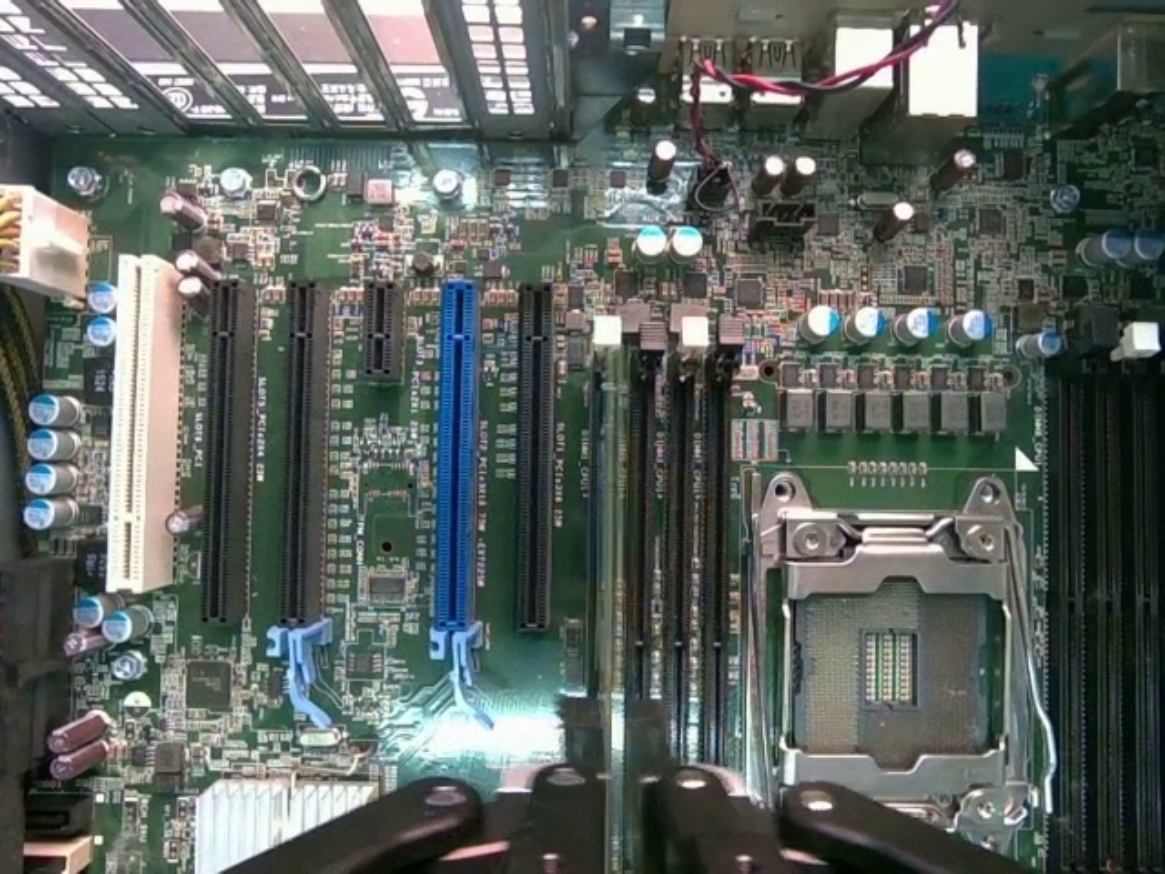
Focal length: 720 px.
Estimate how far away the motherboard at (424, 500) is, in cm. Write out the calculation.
Real size ≈ 26.8 cm
Opposite edges: (40, 502), (1047, 497)
Size in the image = √((1047 - 40)² + (502 - 497)²) = 1007 px
Distance from the camera = focal length · real size / size in the image = 720 · 26.8 / 1007 = 19.2 cm
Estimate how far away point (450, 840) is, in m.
0.08
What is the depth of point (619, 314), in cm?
19.0
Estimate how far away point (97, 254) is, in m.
0.20
